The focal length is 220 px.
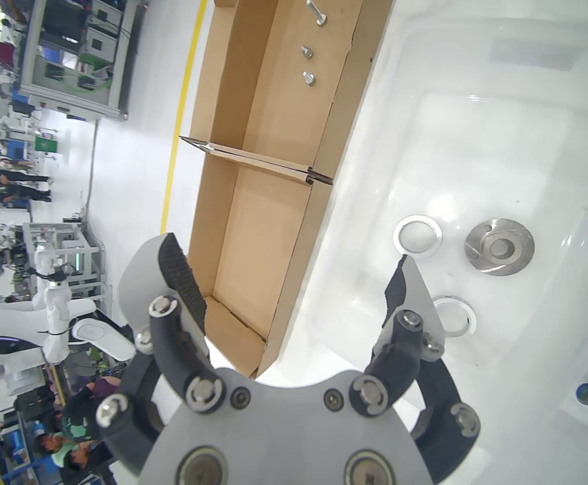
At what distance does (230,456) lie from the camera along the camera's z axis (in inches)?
1.92

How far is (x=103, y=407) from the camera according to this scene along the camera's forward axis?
6.2 cm

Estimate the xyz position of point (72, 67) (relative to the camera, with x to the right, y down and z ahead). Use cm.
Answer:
(-213.2, -177.4, 193.3)

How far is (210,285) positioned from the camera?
0.479m

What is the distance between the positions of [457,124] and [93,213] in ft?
14.136

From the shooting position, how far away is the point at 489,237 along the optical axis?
0.201 m

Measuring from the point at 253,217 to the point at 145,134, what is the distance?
238.4 centimetres

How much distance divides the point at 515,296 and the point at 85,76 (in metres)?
3.408

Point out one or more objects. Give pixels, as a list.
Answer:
- rings (419,234)

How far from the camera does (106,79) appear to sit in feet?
7.045

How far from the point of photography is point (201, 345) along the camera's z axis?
81mm

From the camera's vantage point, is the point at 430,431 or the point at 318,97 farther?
the point at 318,97

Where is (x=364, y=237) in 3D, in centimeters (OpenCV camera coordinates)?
(10.1, -1.0, 28.6)

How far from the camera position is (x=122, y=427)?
5.9cm

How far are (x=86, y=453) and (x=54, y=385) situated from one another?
1198 mm

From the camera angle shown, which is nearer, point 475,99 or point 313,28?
point 475,99

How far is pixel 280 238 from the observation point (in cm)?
36.5

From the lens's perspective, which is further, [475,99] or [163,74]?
[163,74]
